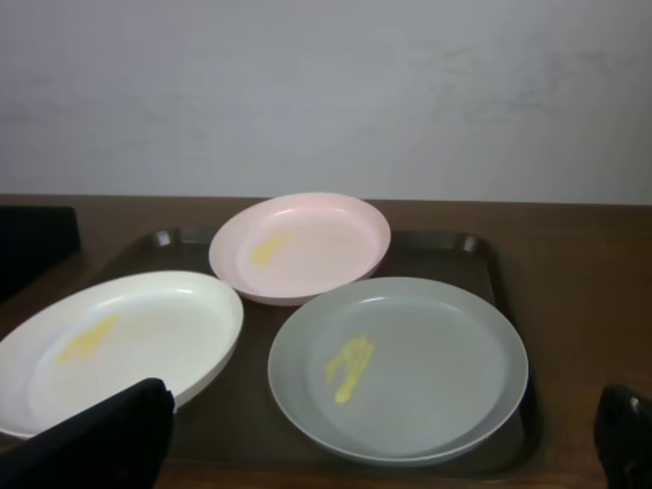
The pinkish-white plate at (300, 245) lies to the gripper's left.
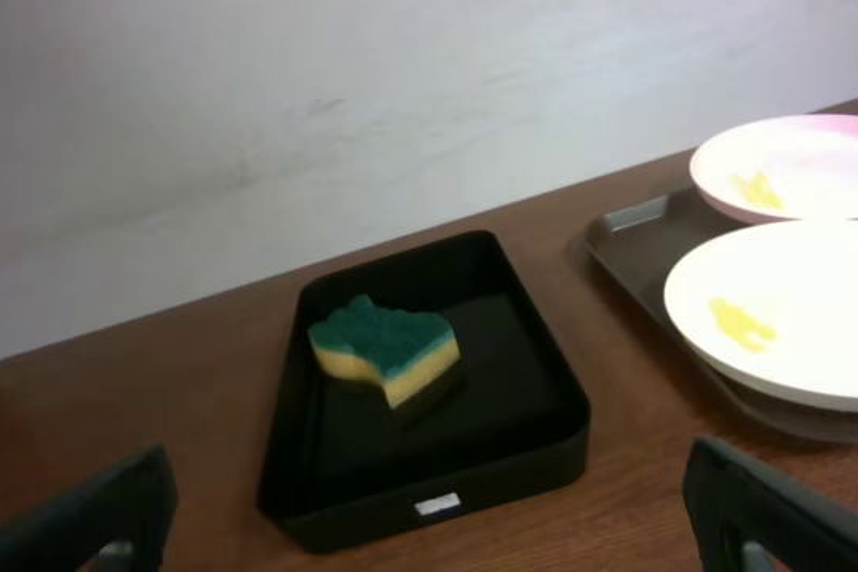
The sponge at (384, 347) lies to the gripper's left.
